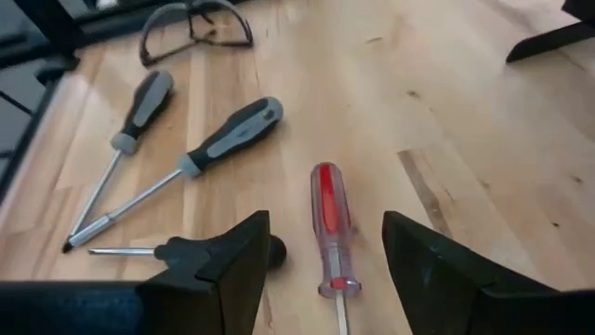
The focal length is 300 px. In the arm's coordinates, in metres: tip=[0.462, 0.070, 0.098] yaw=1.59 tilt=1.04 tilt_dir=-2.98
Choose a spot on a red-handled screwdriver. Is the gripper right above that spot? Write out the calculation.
Red-handled screwdriver: pixel (326, 226)
Going straight down, the gripper lands at: (348, 286)
Offset right in the image ≈ -0.009 m
Offset up in the image ≈ 0.036 m
Image right, in the arm's axes = (cos(yaw), sin(yaw)) = (cos(1.59), sin(1.59)) = (-0.019, 1.000)
Image up, in the arm's axes = (-sin(yaw), cos(yaw)) = (-1.000, -0.019)
Move = offset right × image right + offset up × image up = -0.009 × (-0.019, 1.000) + 0.036 × (-1.000, -0.019) = (-0.036, -0.010) m
New position = tip + move = (0.462, 0.070) + (-0.036, -0.010) = (0.426, 0.060) m
Length of the move = √((-0.036)² + (-0.010)²) = 0.037 m
Lined up (within 0.02 m)? 0.037 ≥ 0.02, so no
